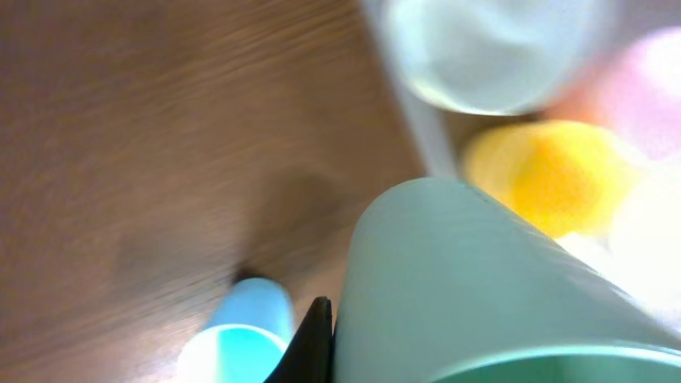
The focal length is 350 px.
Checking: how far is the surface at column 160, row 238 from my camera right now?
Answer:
around 0.298 m
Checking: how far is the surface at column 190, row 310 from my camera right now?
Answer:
around 0.317 m
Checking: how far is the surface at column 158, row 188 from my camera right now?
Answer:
around 0.286 m
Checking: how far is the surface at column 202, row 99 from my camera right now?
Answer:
around 0.270 m
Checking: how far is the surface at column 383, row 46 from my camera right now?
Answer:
around 0.267 m
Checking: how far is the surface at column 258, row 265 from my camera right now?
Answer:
around 0.309 m
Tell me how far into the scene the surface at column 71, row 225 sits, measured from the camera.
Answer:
around 0.290 m
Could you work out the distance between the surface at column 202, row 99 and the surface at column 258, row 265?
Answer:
around 0.147 m
